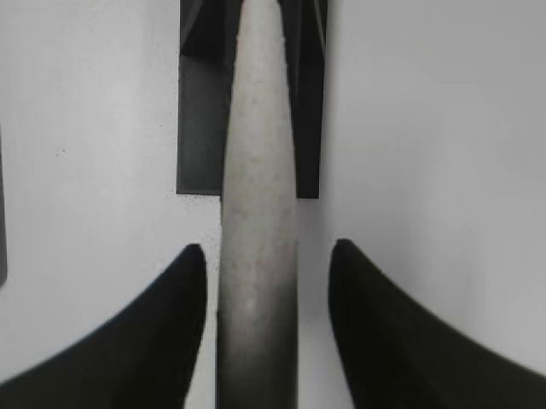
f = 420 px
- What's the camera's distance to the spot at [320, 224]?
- About 23.7 centimeters.
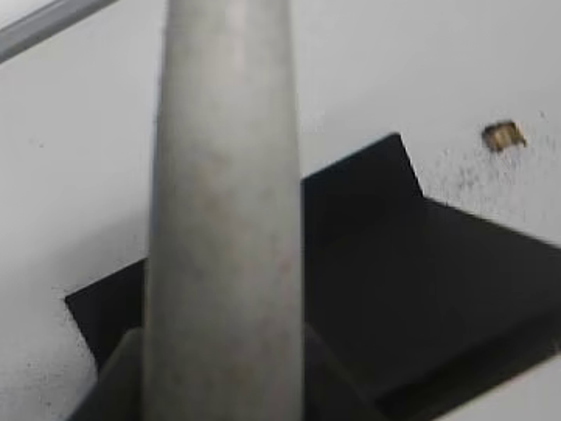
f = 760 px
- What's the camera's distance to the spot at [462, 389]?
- About 21.4 centimeters.
